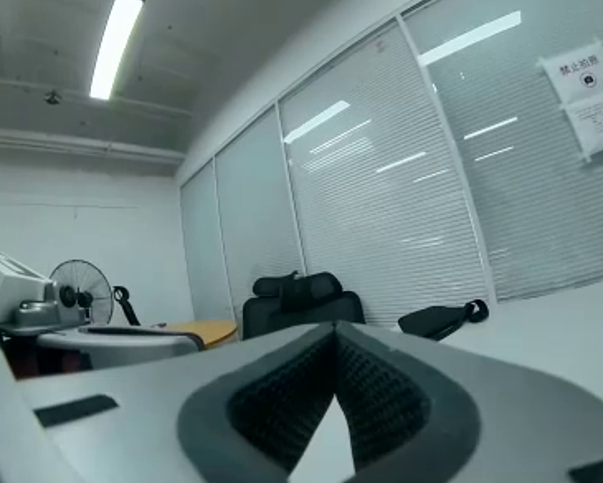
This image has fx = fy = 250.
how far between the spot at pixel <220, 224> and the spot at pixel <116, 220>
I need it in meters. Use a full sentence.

The straight-line distance between the spot at pixel <220, 224> and the spot at pixel <116, 220> is 1.5 metres.

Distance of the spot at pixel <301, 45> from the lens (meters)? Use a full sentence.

Looking through the camera, the spot at pixel <301, 45> is about 1.5 metres away.

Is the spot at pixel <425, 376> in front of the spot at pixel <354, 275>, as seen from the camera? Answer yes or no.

Yes.

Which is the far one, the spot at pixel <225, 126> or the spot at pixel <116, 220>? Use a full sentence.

Given the spot at pixel <225, 126> and the spot at pixel <116, 220>, the farther one from the lens is the spot at pixel <116, 220>.

